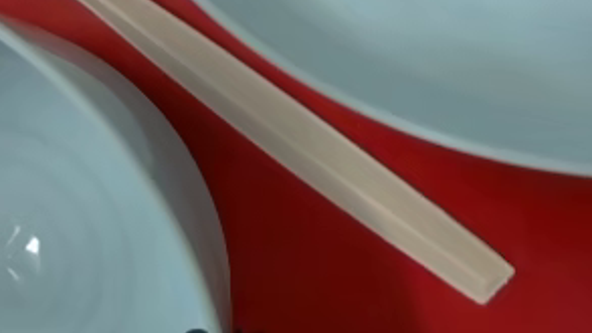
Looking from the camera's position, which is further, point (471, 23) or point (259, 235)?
point (259, 235)

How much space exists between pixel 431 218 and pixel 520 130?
0.026 m

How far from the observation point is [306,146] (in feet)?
0.396

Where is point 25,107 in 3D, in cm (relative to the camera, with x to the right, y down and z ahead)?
(-5.1, -1.1, 11.9)

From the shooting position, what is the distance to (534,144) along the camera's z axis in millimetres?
99

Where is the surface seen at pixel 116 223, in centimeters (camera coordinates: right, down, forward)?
(-3.5, 1.1, 12.4)

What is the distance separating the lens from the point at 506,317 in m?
0.123

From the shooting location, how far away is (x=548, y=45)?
0.105 meters

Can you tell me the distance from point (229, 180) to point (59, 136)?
33mm

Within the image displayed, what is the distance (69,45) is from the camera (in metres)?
0.120

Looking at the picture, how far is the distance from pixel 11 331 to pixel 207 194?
0.174 feet

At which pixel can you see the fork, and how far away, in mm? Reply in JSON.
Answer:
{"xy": [192, 63], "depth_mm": 121}

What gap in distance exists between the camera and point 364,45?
0.352ft

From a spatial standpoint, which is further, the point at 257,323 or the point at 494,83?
the point at 257,323

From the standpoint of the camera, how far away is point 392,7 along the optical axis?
0.107m

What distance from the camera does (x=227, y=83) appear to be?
121mm

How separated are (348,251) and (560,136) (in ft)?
0.140
